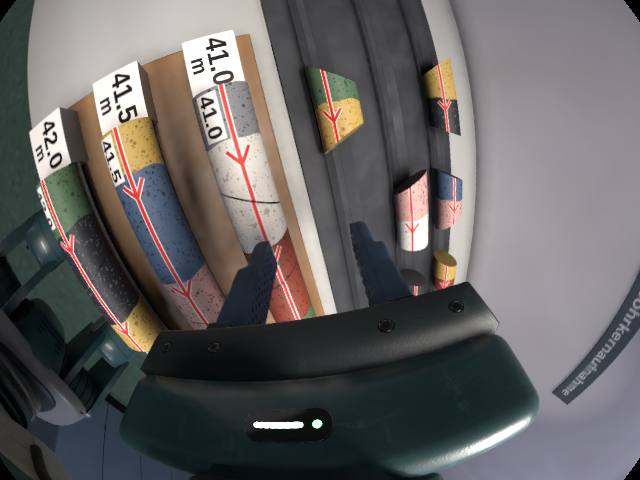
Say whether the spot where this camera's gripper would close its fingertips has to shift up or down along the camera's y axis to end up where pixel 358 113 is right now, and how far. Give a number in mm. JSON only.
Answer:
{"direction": "up", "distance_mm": 114}

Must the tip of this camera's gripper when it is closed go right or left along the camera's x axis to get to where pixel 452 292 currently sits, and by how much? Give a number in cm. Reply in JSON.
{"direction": "right", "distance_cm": 4.4}

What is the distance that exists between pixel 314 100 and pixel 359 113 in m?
0.041

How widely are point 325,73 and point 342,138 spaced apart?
6.0 cm

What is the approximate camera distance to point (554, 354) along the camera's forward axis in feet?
0.850

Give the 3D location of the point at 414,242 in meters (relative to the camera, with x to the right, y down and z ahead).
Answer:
(0.117, 0.003, 0.274)

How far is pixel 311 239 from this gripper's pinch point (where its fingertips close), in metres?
0.108

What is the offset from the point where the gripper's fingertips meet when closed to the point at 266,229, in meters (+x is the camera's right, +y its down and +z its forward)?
(-0.033, -0.011, 0.013)

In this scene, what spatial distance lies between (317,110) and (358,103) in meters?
0.037

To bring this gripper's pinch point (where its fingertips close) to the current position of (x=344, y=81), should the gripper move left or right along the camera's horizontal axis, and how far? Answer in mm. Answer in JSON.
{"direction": "right", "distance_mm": 26}

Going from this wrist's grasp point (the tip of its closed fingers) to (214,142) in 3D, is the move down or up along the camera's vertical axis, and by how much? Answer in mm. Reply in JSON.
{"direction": "up", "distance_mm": 67}

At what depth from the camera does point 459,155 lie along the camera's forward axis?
1.052ft

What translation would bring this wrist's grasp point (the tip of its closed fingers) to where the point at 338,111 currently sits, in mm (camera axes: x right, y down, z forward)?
(21, -111, 22)

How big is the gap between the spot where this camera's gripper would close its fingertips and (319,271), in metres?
0.133

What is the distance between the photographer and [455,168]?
326 millimetres

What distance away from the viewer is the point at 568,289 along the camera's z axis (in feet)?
0.752

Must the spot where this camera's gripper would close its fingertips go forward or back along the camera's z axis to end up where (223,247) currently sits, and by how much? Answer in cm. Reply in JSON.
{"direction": "forward", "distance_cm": 5.6}

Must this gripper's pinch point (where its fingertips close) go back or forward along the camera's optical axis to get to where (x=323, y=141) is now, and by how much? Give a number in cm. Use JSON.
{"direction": "forward", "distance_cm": 4.7}

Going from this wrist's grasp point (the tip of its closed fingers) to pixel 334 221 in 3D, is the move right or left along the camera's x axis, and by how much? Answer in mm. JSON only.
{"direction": "right", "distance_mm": 21}

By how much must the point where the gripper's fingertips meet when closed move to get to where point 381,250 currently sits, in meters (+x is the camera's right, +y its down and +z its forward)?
(0.035, 0.002, -0.042)
